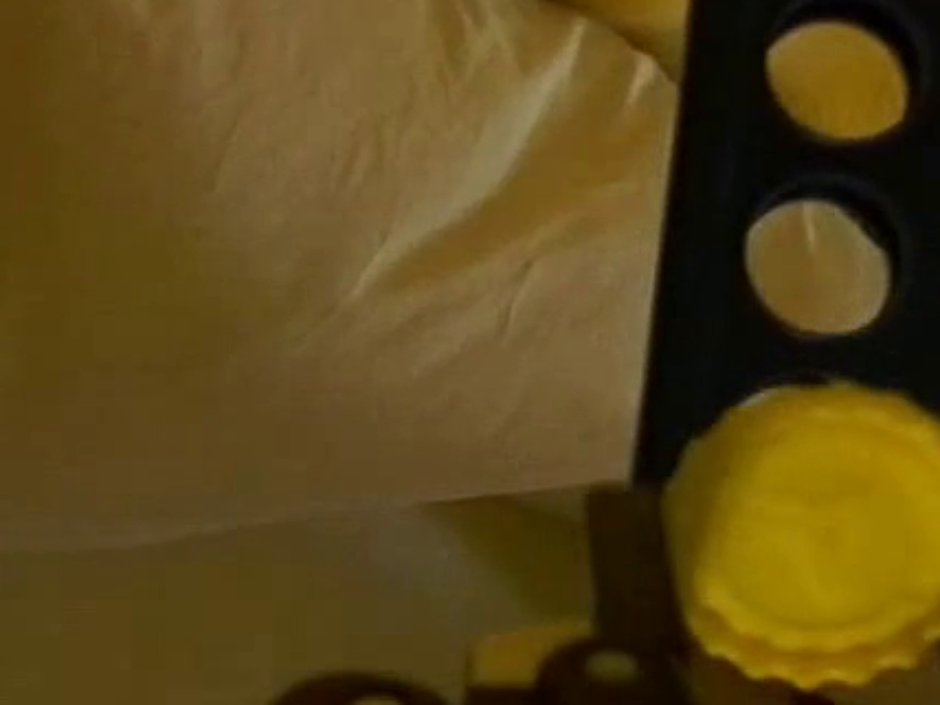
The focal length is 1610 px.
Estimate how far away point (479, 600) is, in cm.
175.5
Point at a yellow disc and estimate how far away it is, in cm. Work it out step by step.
Pixel: (826, 499)
Edge pixels: (810, 388), (847, 682)
Size in pixels = √((847 - 810)² + (682 - 388)²) = 296 px
Physical size ≈ 2.8 cm
Distance = focal length × physical size / size in pixels = 1610 × 2.8 / 296 = 15.2 cm
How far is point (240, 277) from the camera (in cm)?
51.6
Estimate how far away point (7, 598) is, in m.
1.374
